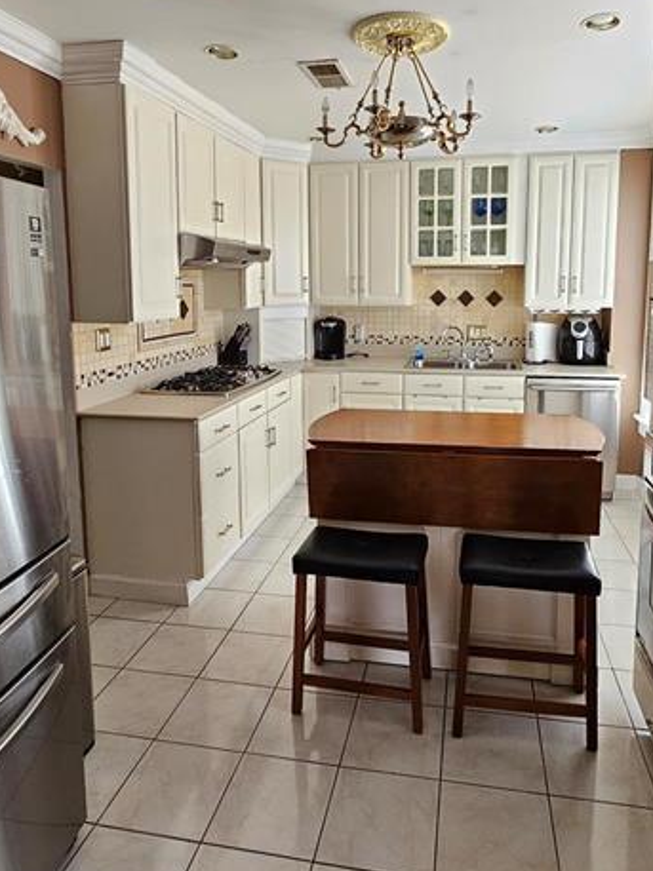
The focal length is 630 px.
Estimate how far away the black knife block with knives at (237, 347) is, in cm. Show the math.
Edge pixels: (239, 323), (234, 368)
Actual span ~ 34.3 cm
Apparent span = sqrt((239 - 234)**2 + (368 - 323)**2) = 45 px
Depth = focal length * actual span / apparent span = 630 * 34.3 / 45 = 480.2 cm
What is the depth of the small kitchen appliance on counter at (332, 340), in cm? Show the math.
Edge pixels: (330, 315), (330, 361)
Actual span ~ 38.2 cm
Apparent span = 361 - 315 = 46 px
Depth = focal length * actual span / apparent span = 630 * 38.2 / 46 = 523.2 cm
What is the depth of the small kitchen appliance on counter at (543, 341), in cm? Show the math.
Edge pixels: (541, 318), (541, 365)
Actual span ~ 36.7 cm
Apparent span = 365 - 318 = 47 px
Depth = focal length * actual span / apparent span = 630 * 36.7 / 47 = 491.9 cm
